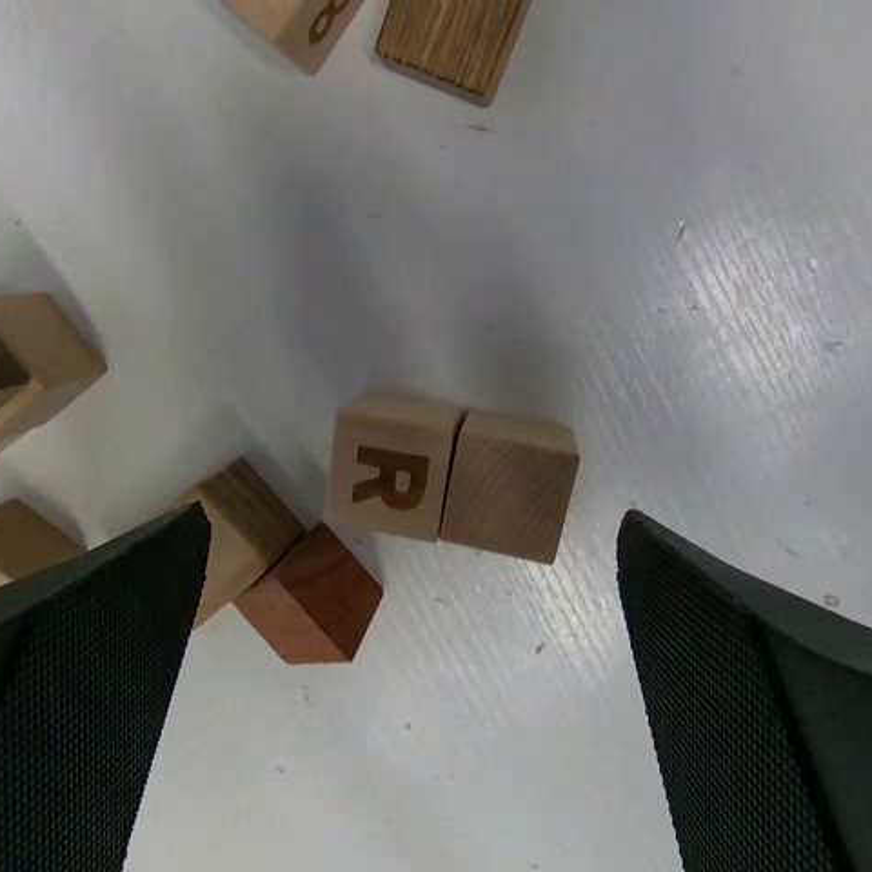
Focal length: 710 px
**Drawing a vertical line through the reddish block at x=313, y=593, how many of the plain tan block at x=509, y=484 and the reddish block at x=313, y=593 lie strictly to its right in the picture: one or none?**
One

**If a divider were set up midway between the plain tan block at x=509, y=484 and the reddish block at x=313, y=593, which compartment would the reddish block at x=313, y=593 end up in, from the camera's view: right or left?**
Left

